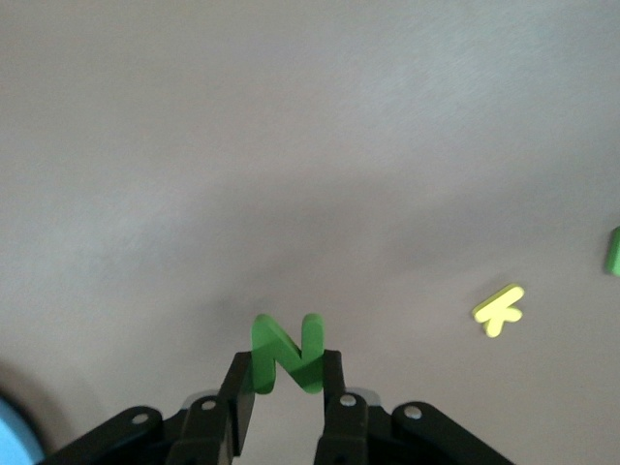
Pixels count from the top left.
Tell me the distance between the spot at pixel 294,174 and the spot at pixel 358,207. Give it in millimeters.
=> My estimate is 48 millimeters.
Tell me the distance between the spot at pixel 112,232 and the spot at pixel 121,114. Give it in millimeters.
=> My estimate is 83 millimeters.
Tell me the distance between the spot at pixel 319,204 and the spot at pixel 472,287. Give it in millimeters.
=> My estimate is 116 millimeters.
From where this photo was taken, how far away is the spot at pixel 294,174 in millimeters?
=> 245 millimeters from the camera.
